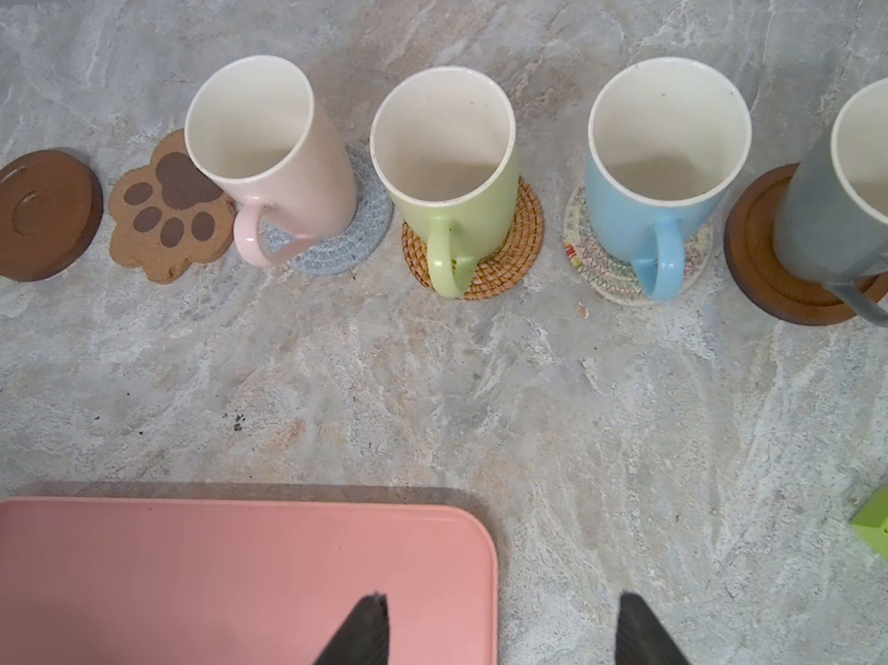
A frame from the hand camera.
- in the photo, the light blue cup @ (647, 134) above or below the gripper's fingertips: Above.
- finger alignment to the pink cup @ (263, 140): 16 cm left / 4 cm up.
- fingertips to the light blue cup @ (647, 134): 9 cm right / 5 cm up / 27 cm forward.
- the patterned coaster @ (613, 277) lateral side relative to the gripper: Right.
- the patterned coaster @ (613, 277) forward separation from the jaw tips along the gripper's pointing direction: 27 cm.
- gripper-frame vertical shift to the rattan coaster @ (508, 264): 4 cm down.
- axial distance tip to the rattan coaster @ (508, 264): 29 cm.
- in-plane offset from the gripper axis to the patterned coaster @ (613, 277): 8 cm right / 4 cm down.
